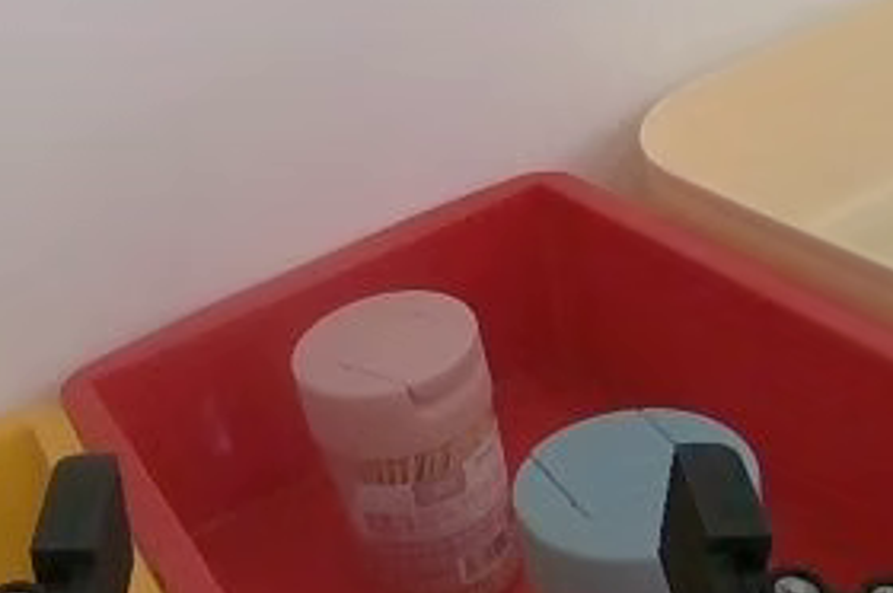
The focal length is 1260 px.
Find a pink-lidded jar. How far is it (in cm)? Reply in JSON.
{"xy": [387, 371], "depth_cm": 33.5}
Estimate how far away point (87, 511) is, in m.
0.164
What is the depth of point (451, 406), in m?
0.334
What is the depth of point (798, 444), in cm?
35.8
